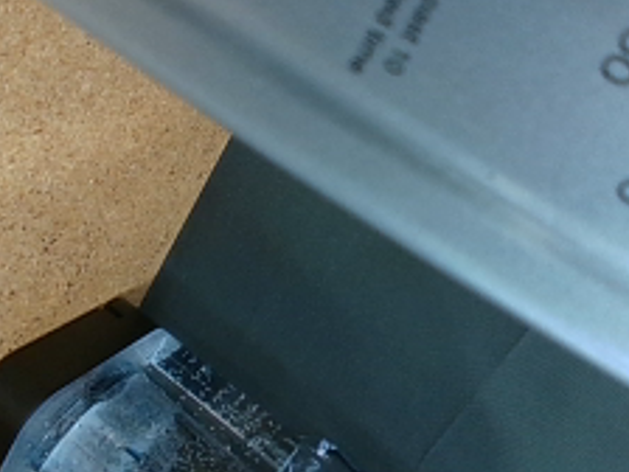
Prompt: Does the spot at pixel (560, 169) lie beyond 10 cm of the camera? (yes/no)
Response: No.

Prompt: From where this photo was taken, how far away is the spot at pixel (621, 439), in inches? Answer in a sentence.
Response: The distance from the camera to the spot at pixel (621, 439) is 17.3 in.

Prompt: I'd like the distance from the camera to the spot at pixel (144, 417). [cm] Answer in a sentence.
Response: Seen from the camera, the spot at pixel (144, 417) lies at a depth of 45.5 cm.

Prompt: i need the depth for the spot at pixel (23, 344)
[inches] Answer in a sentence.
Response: The depth of the spot at pixel (23, 344) is 16.9 in.

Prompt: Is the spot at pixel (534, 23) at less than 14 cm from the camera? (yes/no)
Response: Yes.

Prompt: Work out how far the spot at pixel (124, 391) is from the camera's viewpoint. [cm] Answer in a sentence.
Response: The distance from the camera to the spot at pixel (124, 391) is 45.8 cm.

